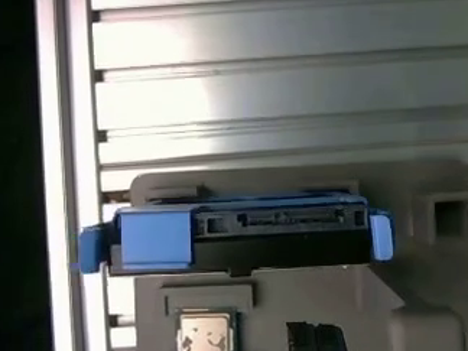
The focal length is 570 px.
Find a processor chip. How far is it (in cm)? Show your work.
Pixel: (205, 332)
Endpoints: (178, 340), (233, 340)
Size in the image = 233 - 178 = 55 px
Physical size ≈ 3.4 cm
Depth = focal length · physical size / size in the image = 570 · 3.4 / 55 = 35.2 cm
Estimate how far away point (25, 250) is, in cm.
118.3
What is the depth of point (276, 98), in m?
0.377
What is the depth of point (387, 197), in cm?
37.0
